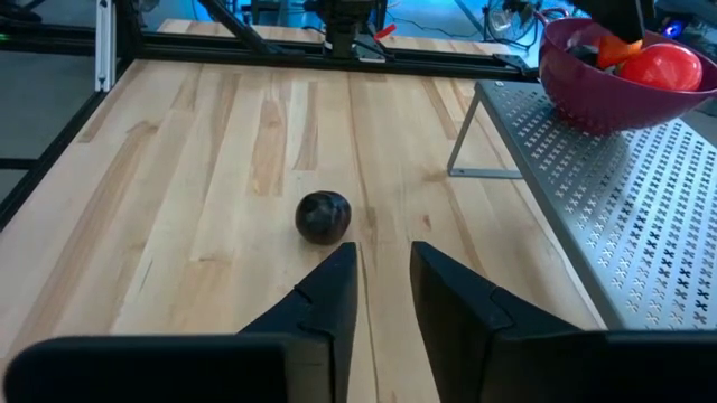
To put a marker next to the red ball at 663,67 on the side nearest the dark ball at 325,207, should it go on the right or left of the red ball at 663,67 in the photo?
left

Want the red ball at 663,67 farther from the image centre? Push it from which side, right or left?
left

